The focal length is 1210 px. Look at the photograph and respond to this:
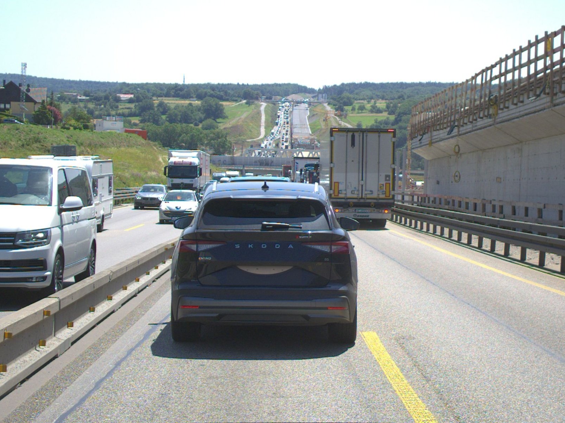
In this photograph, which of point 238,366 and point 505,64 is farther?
point 505,64

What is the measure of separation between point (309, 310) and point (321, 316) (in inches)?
5.0

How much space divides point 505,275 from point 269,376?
13372 millimetres

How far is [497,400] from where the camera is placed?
8844mm

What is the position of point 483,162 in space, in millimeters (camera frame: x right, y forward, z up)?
(9838, 59247, 2385)

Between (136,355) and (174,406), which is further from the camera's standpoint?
(136,355)

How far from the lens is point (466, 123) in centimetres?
5669

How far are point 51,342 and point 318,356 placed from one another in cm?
249

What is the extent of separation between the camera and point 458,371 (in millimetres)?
10392

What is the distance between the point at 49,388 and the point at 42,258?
22.6ft

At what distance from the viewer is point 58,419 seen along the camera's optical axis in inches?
317

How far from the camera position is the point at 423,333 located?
13.1m

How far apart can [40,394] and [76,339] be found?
2202 millimetres

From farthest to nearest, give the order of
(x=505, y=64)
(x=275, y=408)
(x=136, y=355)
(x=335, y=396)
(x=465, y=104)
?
(x=465, y=104) → (x=505, y=64) → (x=136, y=355) → (x=335, y=396) → (x=275, y=408)

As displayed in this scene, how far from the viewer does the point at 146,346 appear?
12.0 m

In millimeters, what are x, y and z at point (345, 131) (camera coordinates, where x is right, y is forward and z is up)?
(2464, 47570, 3135)

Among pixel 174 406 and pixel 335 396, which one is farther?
pixel 335 396

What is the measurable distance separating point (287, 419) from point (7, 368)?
2.07 meters

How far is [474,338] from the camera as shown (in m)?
12.8

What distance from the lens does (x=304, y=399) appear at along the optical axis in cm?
894

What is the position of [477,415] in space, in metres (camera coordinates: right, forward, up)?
(1.35, 8.37, -1.40)

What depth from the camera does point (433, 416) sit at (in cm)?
830

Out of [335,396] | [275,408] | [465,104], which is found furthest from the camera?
[465,104]
